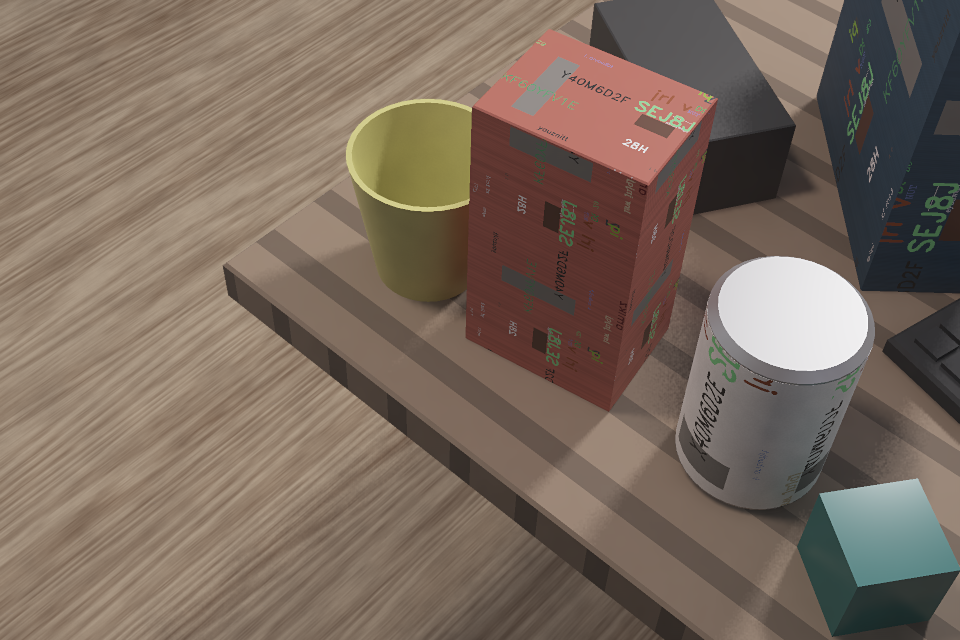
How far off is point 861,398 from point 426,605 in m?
0.685

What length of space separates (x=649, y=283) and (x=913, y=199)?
158mm

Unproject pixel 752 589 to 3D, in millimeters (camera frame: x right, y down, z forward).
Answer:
(128, 126, 612)

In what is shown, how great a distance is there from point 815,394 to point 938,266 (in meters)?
0.196

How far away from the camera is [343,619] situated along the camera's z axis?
126.3 cm

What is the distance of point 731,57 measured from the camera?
76.8cm

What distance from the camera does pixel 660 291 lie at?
655mm

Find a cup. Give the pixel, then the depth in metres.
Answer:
(418, 174), 0.729 metres

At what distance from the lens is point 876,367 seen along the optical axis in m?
0.698

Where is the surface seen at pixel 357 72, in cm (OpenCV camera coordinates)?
(-16.7, -33.8, 178.3)

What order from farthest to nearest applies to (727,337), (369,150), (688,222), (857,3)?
(857,3) > (369,150) > (688,222) > (727,337)

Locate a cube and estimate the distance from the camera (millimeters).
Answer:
(876, 557), 570 millimeters

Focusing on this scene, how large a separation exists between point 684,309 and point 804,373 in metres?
0.169

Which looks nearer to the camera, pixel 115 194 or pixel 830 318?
pixel 830 318

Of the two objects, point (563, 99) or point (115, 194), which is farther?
point (115, 194)

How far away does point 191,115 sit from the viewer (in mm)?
1719

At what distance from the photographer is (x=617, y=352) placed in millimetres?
636

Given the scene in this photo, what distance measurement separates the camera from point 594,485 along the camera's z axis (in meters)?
0.646

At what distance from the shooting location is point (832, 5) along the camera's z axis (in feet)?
2.954
